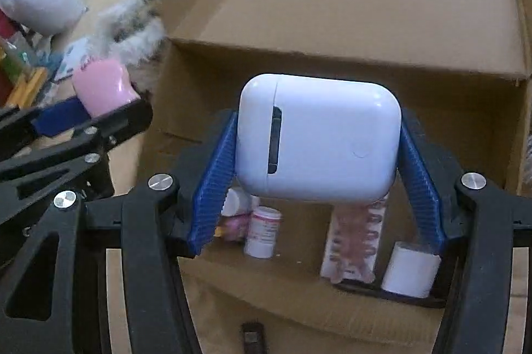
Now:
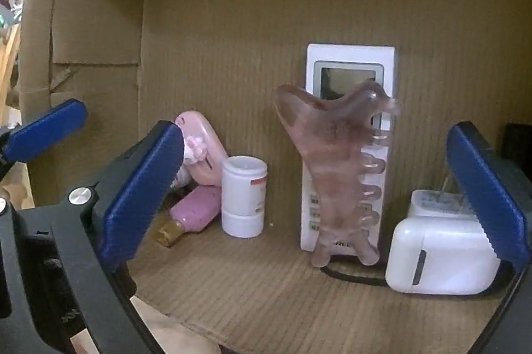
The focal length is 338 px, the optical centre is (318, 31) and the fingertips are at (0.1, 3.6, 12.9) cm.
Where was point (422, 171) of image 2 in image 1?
[403, 231]
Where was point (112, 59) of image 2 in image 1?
[197, 138]
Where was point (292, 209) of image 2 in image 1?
[310, 248]
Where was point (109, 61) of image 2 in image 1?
[195, 138]
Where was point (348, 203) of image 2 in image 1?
[358, 242]
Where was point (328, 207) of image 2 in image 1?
[346, 245]
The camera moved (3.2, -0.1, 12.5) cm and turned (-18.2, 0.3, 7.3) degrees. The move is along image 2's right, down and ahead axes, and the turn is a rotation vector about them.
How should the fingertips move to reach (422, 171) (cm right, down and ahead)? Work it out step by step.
Match in image 1: (403, 231)
Lens distortion: too large to triangulate
Estimated depth ≈ 16.4 cm
Right of the camera ≈ 5.6 cm
Down from the camera ≈ 7.5 cm
From the fingertips = (right, down, depth) - fingertips = (5.6, 7.5, 16.4) - (0.1, 3.6, 12.9) = (5.5, 3.9, 3.5) cm
Between the fingers? no
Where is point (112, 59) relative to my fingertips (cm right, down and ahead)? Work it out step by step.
Match in image 1: (197, 138)
Lens distortion: too large to triangulate
Estimated depth ≈ 20.7 cm
Right of the camera ≈ -14.7 cm
Down from the camera ≈ 2.0 cm
From the fingertips = (right, down, depth) - fingertips = (-14.7, 2.0, 20.7) - (0.1, 3.6, 12.9) = (-14.8, -1.6, 7.8) cm
Between the fingers? no
